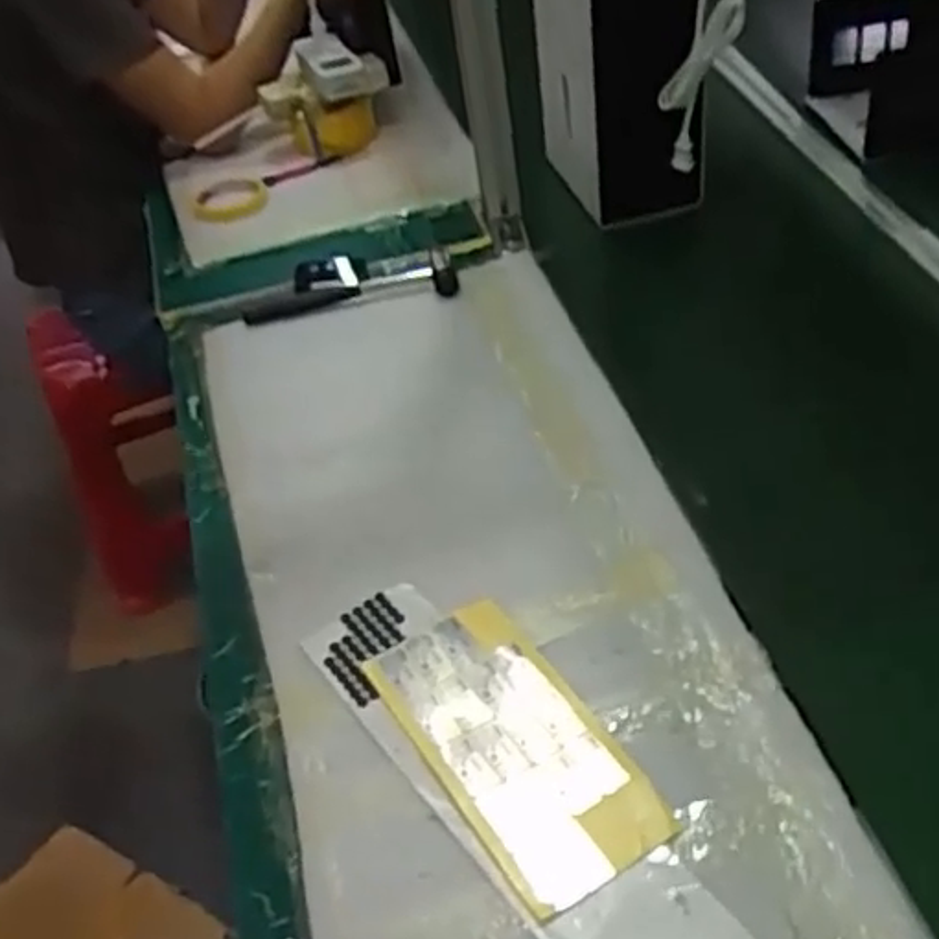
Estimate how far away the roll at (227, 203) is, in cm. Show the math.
Opposite edges: (195, 212), (267, 188)
True span ≈ 10.0 cm
Span in pixels = √((267 − 195)² + (212 − 188)²) = 76 px
Focal length ≈ 1090 px
Depth = focal length × true span ÷ span in pixels = 1090 × 10.0 ÷ 76 = 143.4 cm
